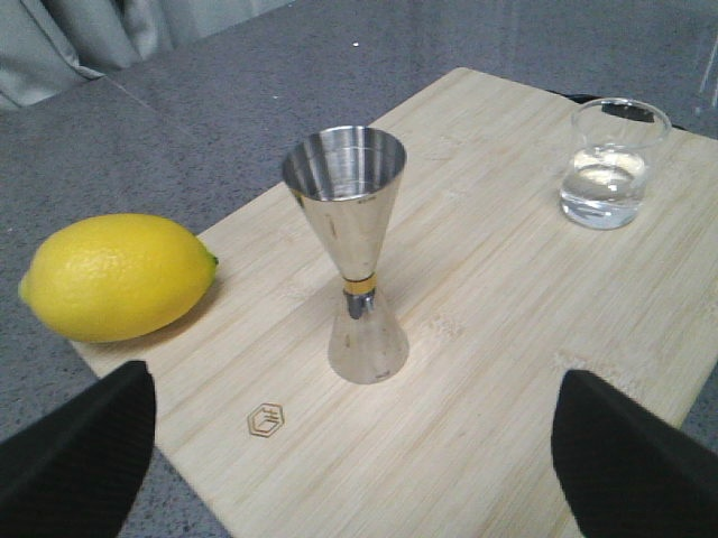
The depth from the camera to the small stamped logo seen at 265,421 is 25.7 centimeters.
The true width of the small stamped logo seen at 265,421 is 1.7 centimeters.
